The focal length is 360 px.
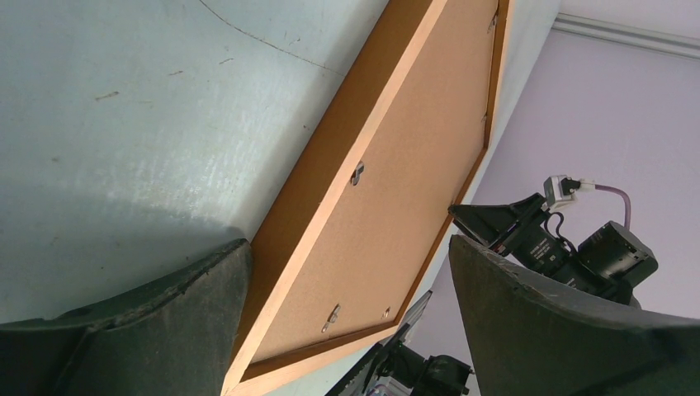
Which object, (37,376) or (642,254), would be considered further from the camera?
(642,254)

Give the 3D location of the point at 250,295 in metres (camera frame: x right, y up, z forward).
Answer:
(-0.043, -0.041, 0.149)

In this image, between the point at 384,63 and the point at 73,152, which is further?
the point at 384,63

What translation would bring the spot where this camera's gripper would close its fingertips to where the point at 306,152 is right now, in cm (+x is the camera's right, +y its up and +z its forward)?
(-1.9, 3.9, 0.9)

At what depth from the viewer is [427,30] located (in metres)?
0.168

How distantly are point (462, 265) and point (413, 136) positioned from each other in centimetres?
16.5

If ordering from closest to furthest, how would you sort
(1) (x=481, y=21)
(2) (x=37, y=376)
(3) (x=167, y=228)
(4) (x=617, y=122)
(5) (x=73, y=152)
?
1. (2) (x=37, y=376)
2. (5) (x=73, y=152)
3. (3) (x=167, y=228)
4. (1) (x=481, y=21)
5. (4) (x=617, y=122)

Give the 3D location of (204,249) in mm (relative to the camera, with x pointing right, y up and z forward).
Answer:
(-54, -18, 130)

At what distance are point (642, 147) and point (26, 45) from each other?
985 millimetres

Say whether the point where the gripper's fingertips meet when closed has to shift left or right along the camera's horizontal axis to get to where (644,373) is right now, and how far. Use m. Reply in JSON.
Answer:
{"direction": "right", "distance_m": 0.046}

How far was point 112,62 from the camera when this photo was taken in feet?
0.259

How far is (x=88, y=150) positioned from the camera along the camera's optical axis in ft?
0.270

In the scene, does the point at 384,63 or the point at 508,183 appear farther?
the point at 508,183

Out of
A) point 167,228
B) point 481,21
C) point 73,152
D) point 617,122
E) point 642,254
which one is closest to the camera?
point 73,152

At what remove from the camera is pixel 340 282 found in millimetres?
267

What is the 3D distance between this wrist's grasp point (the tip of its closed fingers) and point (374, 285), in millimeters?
224

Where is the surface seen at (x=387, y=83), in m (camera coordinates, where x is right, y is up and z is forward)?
(0.016, 0.051, 0.157)

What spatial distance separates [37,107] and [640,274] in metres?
0.544

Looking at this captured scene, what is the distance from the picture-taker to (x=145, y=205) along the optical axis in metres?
0.101

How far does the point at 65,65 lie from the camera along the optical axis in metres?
0.072

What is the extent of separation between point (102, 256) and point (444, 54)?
0.248 meters

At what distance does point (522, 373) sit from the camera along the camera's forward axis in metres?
0.084

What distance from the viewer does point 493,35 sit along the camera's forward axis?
1.188 ft

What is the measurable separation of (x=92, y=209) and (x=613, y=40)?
99.1cm

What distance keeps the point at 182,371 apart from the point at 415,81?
20.4 centimetres

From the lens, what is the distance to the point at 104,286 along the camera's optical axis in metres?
0.101

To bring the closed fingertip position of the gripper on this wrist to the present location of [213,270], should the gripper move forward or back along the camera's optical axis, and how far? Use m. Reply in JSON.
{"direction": "back", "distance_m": 0.037}
